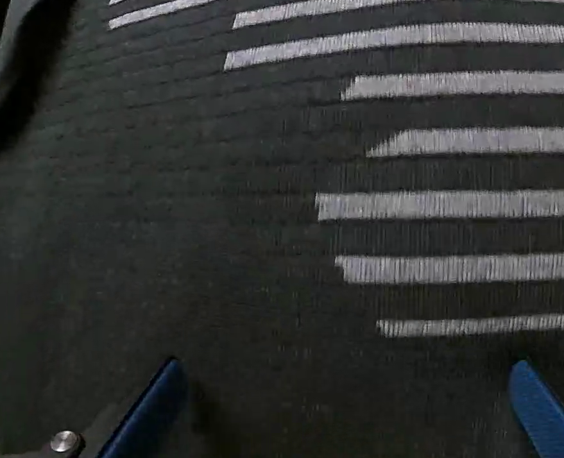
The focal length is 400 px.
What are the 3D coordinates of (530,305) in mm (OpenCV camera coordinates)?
(71, 22, 96)

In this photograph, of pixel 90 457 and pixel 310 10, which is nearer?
pixel 90 457

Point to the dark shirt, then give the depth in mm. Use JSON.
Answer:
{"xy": [190, 218], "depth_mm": 141}

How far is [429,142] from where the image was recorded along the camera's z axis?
11.3cm

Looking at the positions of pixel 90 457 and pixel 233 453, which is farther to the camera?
pixel 233 453

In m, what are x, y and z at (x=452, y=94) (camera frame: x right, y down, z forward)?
(0.052, -0.043, 0.112)

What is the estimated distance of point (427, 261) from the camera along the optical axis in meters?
0.110

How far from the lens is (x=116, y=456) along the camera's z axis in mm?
77

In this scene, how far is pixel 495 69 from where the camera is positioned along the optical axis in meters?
0.107

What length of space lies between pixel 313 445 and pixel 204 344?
5.0 centimetres

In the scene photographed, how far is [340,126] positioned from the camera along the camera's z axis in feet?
0.406

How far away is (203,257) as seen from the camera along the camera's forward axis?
13.7 centimetres

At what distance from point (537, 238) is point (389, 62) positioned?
0.243ft

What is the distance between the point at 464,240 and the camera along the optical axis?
0.106 metres

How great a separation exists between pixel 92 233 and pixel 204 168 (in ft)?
0.207

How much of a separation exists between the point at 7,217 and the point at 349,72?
0.197m

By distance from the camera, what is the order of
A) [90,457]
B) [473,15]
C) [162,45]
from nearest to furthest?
[90,457], [473,15], [162,45]

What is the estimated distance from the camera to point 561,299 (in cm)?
9.2
